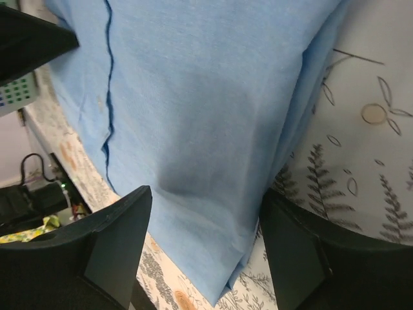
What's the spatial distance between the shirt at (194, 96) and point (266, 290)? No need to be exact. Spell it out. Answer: fourteen centimetres
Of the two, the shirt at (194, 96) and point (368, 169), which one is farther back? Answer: the shirt at (194, 96)
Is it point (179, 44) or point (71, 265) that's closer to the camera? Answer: point (71, 265)
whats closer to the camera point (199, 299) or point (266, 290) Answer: point (266, 290)
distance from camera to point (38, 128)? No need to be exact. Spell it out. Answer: fifty-eight centimetres
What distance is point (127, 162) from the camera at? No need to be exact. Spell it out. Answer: twenty-four centimetres
